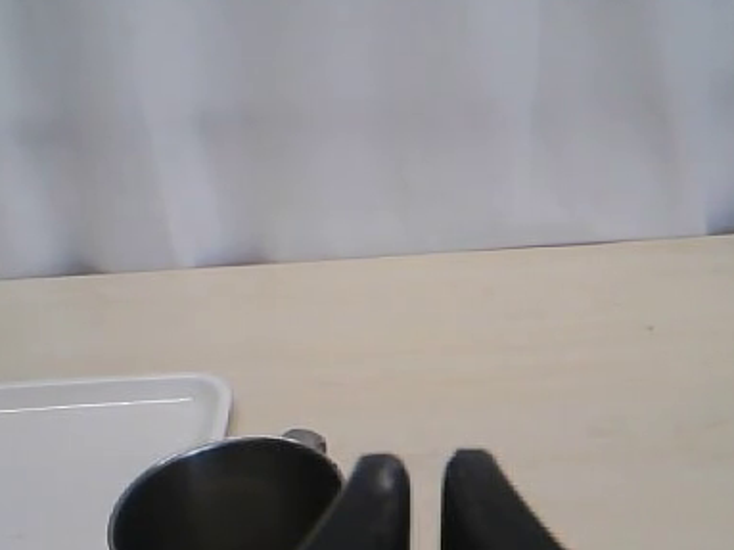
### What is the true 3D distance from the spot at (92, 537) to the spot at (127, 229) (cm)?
32 centimetres

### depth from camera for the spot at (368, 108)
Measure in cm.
69 centimetres

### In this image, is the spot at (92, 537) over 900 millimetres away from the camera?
no

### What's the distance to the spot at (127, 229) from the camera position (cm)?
73 centimetres

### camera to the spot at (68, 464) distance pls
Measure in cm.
51 centimetres

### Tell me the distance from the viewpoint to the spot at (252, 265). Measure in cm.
75 centimetres

